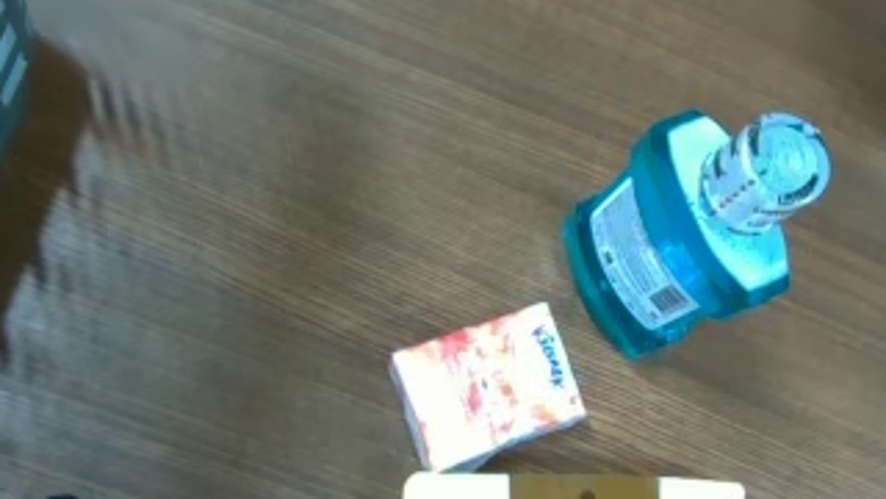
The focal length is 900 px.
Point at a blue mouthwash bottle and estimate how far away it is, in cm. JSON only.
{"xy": [671, 237], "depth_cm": 32.3}
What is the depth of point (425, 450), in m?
0.37
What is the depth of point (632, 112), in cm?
47.3
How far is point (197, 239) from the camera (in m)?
0.40
